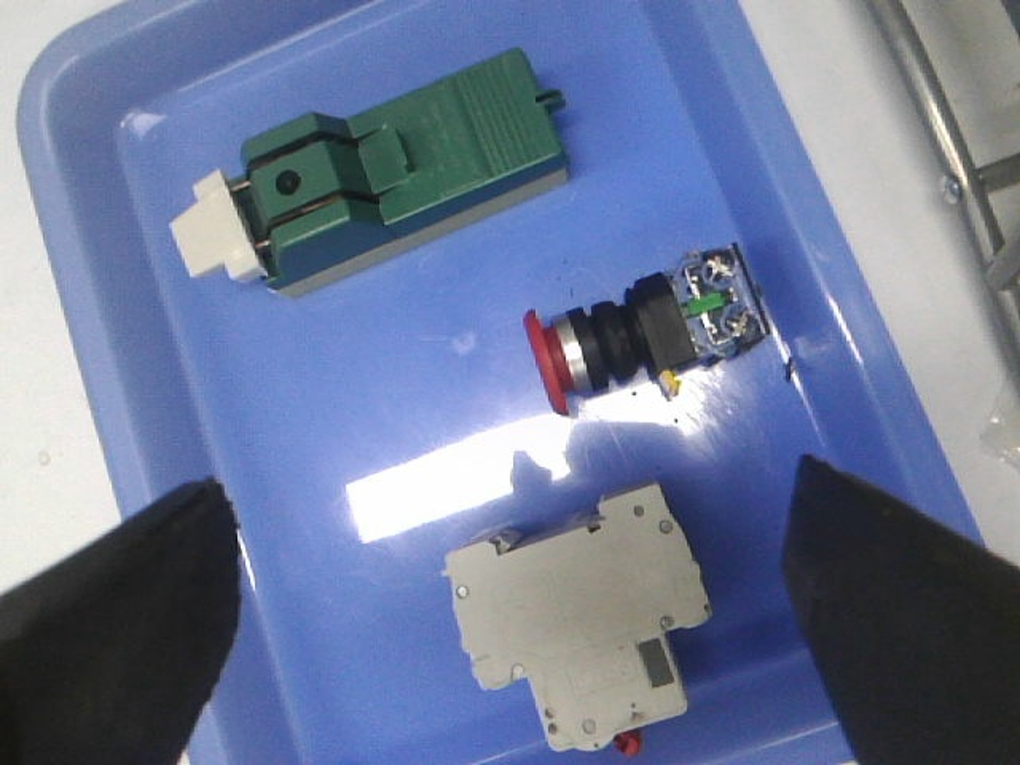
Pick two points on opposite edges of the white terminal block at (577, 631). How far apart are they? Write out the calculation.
Real size ≈ 7.6 cm
Endpoints: (472, 668), (706, 588)
Size in the image = √((706 − 472)² + (668 − 588)²) = 247 px
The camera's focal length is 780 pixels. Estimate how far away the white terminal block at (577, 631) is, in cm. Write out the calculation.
Depth = focal length × real size ÷ size in the image = 780 × 7.6 ÷ 247 = 24.0 cm
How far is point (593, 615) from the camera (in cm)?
24.1
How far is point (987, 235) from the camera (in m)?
0.253
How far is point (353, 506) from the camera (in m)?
0.294
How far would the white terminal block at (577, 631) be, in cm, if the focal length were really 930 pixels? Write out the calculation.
Depth = focal length × real size ÷ size in the image = 930 × 7.6 ÷ 247 = 28.6 cm
